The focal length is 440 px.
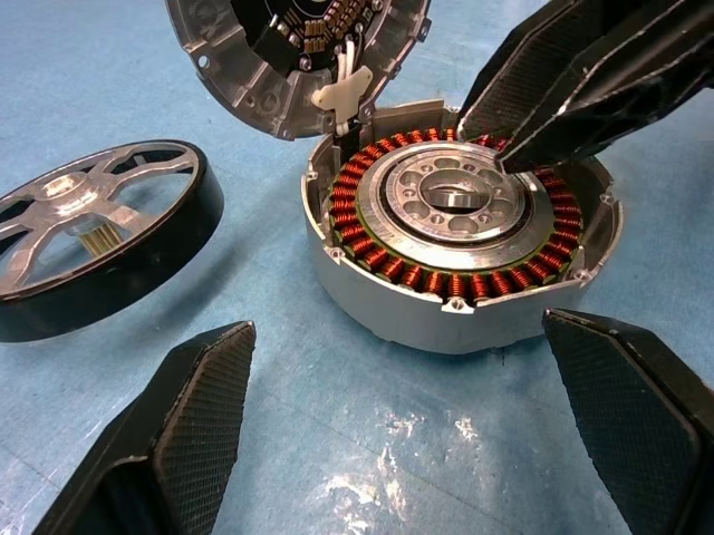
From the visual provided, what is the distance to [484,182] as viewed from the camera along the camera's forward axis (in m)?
0.14

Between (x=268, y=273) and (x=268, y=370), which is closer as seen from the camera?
(x=268, y=370)

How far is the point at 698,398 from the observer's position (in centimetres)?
6.3

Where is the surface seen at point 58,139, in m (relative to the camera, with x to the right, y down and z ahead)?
(-0.136, -0.060, 0.197)

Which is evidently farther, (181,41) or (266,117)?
(266,117)

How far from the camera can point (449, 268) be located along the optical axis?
11.8 cm

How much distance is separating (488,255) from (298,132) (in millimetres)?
70

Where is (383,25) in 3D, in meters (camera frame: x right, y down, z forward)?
(0.008, -0.078, 0.136)

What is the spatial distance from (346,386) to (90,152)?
15.8cm

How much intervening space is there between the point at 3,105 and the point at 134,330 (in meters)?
0.16

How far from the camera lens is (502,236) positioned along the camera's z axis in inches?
4.92

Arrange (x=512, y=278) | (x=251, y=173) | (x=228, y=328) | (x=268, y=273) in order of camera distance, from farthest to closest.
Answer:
1. (x=251, y=173)
2. (x=268, y=273)
3. (x=512, y=278)
4. (x=228, y=328)

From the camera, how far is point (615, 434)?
0.08 metres

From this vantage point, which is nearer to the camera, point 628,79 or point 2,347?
point 628,79

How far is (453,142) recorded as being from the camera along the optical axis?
0.498 feet

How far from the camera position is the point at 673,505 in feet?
0.21

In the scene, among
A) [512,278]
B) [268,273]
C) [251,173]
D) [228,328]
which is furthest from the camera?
[251,173]

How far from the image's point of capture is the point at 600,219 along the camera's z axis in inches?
5.08

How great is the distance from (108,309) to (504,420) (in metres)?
0.11

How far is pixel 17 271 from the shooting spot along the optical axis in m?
0.11

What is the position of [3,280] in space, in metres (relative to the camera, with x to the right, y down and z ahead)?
(-0.088, 0.002, 0.107)

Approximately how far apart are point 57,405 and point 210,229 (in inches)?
2.57

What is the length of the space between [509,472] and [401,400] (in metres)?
0.03
